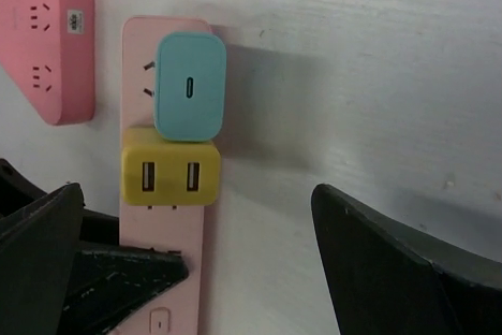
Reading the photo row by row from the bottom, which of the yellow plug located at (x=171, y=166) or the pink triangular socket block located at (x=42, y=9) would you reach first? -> the yellow plug
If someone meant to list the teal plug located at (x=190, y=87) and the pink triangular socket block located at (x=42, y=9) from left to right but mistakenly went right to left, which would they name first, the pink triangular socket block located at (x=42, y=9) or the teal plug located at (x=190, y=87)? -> the teal plug
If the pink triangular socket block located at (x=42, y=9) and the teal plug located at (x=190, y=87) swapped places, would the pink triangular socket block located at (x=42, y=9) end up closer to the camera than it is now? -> yes
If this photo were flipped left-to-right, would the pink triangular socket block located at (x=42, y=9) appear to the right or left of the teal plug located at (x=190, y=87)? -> right
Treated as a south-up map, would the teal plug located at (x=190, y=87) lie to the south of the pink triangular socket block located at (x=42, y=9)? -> no
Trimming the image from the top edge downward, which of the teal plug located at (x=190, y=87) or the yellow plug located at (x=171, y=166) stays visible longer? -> the yellow plug
